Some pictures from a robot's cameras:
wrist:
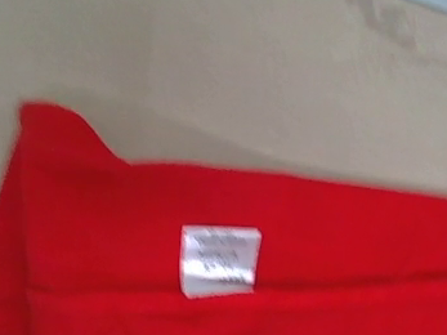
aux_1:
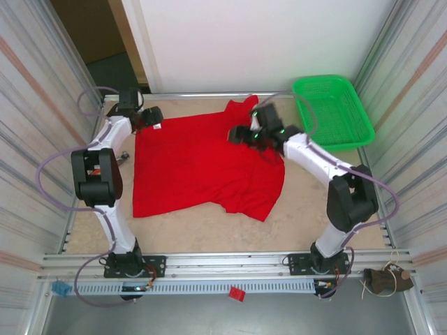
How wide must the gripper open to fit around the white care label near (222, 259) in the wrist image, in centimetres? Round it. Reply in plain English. To grasp the white care label near (222, 259) in the wrist image, the gripper must open about 3cm.
